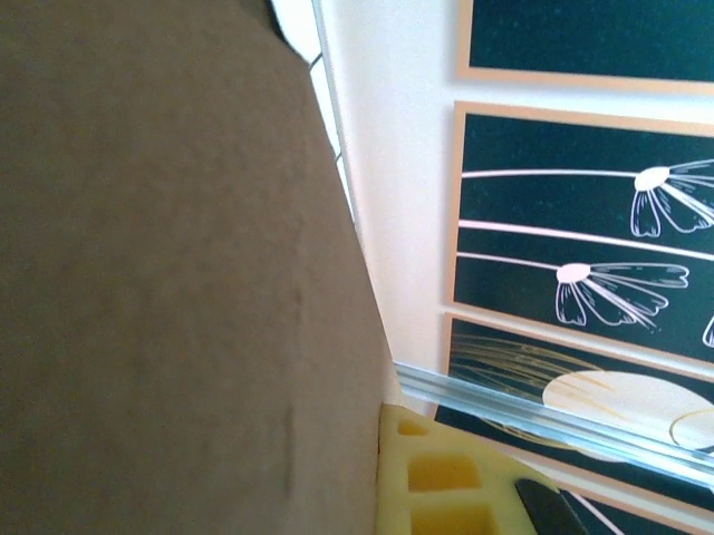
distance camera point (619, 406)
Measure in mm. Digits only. 689
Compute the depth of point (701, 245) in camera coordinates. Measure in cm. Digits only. 41.5
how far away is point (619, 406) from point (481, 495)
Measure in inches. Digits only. 30.2
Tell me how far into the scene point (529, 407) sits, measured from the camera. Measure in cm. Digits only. 78.8
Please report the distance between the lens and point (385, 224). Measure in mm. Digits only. 555
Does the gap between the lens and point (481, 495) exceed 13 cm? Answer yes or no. No.
